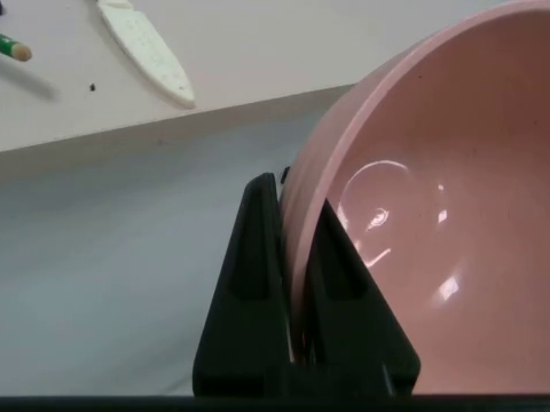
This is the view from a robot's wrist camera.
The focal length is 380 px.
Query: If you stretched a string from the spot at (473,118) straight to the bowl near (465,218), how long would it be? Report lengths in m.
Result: roughly 0.046 m
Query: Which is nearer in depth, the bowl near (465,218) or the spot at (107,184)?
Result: the bowl near (465,218)
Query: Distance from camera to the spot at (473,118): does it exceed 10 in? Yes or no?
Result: no
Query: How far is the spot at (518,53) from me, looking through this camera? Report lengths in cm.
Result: roughly 11.5 cm
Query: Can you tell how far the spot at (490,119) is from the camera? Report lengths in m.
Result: roughly 0.146 m
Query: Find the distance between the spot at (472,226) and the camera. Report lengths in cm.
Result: roughly 16.9 cm
